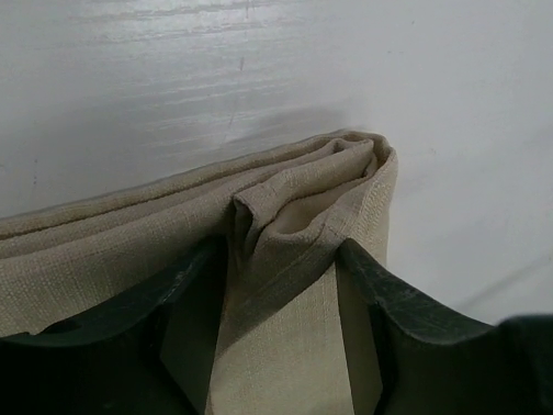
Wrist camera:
(1) What is the distance between the camera and point (343, 237), in cm? Digits only.
Solution: 14.0
(2) Checking: how far is point (307, 119) from point (317, 143), in cm? Digits only.
Solution: 1.0
(3) How far does point (307, 119) lie from the point of view of this shot, in cm? Digits only.
Solution: 16.1
(4) From the camera's point of view, is point (317, 143) more than 20 cm away? (yes/no)
Solution: no
(5) Tell me which of point (306, 118) and point (69, 310) sits nearer to the lens.
Solution: point (69, 310)
(6) Point (149, 175) or point (146, 290): which one is farther away from the camera?
Solution: point (149, 175)
(7) Between point (69, 310) and point (343, 237), how far is it, in cm? Digits only.
Solution: 8.5
